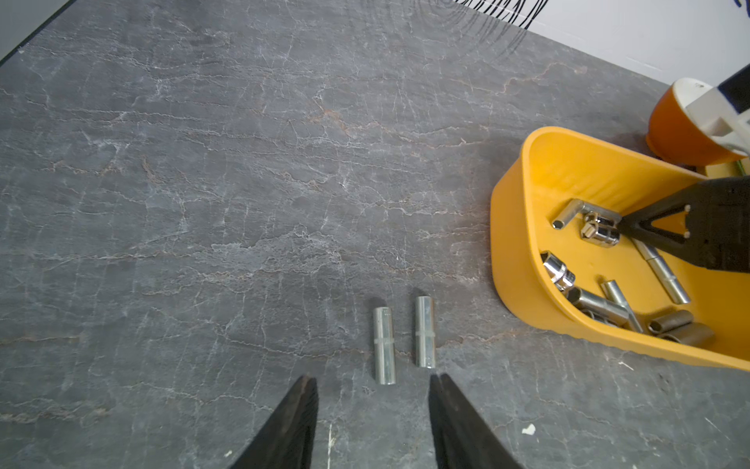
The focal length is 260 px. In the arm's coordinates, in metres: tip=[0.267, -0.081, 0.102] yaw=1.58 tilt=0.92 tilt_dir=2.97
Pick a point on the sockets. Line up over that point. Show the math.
Sockets: pixel (384, 345)
Going straight down, the gripper lands at: (340, 375)
Error right in the picture ~ 0.028 m
Error up in the picture ~ 0.018 m
Picture right, in the arm's axes = (cos(yaw), sin(yaw)) = (cos(1.58), sin(1.58)) = (-0.009, 1.000)
Picture up, in the arm's axes = (-sin(yaw), cos(yaw)) = (-1.000, -0.009)
Move = error right * picture right + error up * picture up = 0.028 * (-0.009, 1.000) + 0.018 * (-1.000, -0.009) = (-0.018, 0.028) m
New position = tip + move = (0.267, -0.081) + (-0.018, 0.028) = (0.249, -0.053) m
Distance to move = sqrt((-0.018)**2 + 0.028**2) = 0.033 m
Already lined up (within 0.02 m)? 0.033 >= 0.02, so no
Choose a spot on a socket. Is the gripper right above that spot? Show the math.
Socket: pixel (601, 232)
Going straight down, the gripper lands at: (340, 375)
Error right in the picture ~ 0.252 m
Error up in the picture ~ 0.117 m
Picture right, in the arm's axes = (cos(yaw), sin(yaw)) = (cos(1.58), sin(1.58)) = (-0.009, 1.000)
Picture up, in the arm's axes = (-sin(yaw), cos(yaw)) = (-1.000, -0.009)
Move = error right * picture right + error up * picture up = 0.252 * (-0.009, 1.000) + 0.117 * (-1.000, -0.009) = (-0.119, 0.251) m
New position = tip + move = (0.267, -0.081) + (-0.119, 0.251) = (0.148, 0.170) m
Distance to move = sqrt((-0.119)**2 + 0.251**2) = 0.278 m
Lined up (within 0.02 m)? 0.278 >= 0.02, so no
